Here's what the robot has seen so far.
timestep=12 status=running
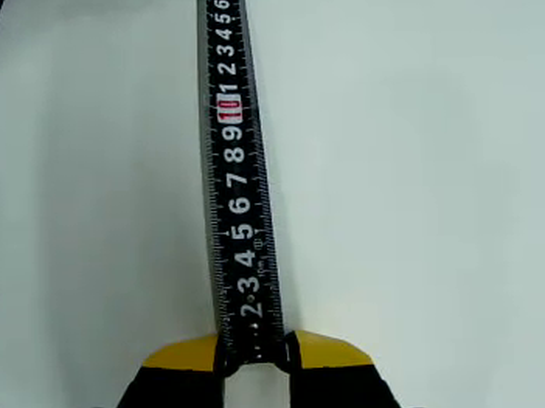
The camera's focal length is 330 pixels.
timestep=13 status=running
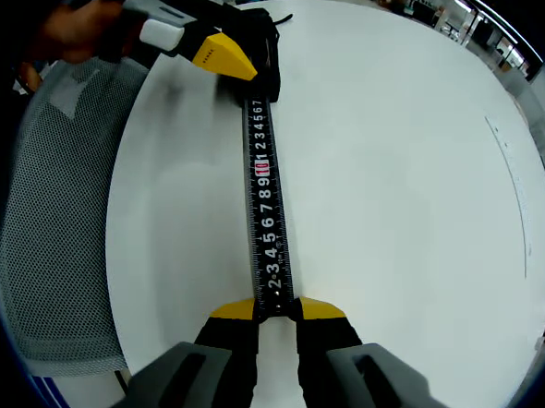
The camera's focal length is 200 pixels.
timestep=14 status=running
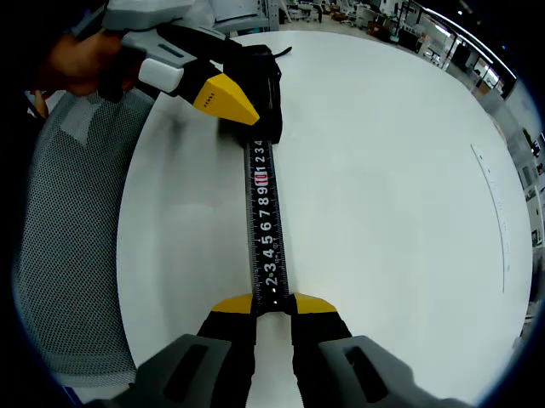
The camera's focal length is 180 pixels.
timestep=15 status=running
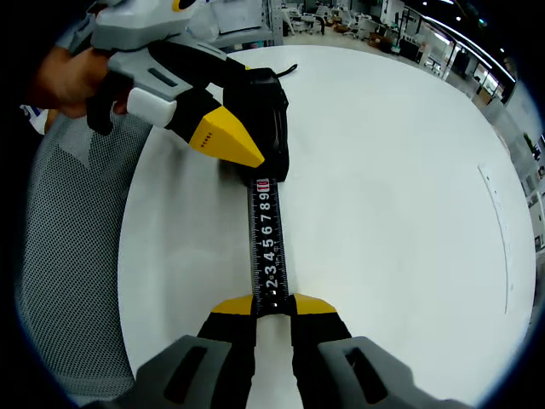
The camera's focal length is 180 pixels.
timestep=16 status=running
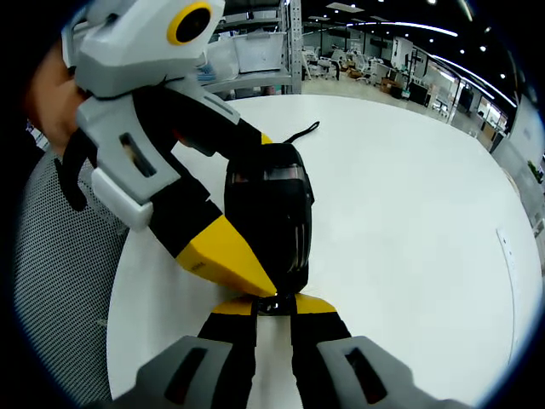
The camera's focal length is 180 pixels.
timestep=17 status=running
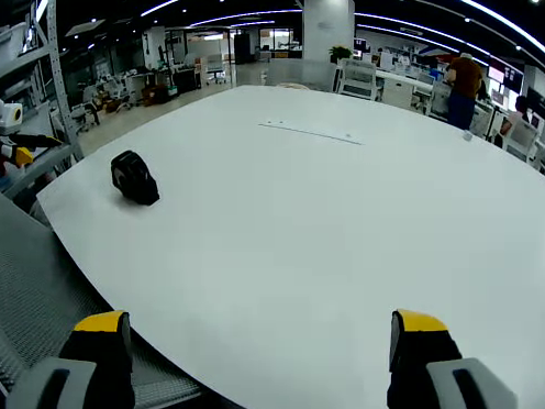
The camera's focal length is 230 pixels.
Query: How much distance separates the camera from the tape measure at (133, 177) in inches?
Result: 13.4 inches.
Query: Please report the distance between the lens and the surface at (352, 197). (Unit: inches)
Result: 15.0 inches.
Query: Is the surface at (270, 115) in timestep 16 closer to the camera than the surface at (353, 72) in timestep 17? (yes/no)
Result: Yes.
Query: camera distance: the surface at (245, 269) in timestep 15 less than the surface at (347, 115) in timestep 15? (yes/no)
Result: Yes.
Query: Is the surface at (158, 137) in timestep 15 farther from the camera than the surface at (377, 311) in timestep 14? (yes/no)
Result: Yes.
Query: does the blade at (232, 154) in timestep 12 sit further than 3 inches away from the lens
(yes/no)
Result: Yes.
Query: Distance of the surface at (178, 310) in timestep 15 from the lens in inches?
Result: 4.8 inches.
